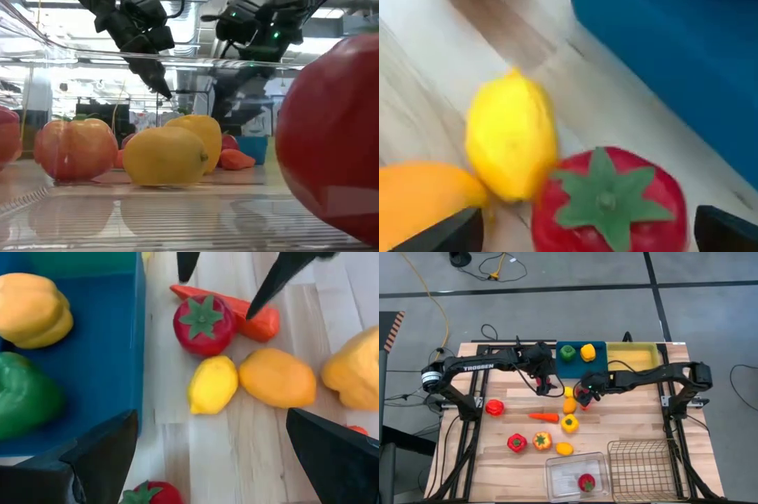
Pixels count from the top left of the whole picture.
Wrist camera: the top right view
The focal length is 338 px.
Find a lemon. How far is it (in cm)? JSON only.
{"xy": [510, 132], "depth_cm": 15.6}
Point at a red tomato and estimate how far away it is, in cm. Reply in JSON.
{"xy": [608, 223], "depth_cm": 12.2}
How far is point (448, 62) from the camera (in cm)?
21.9
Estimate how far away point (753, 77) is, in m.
0.200
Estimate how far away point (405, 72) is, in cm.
22.0
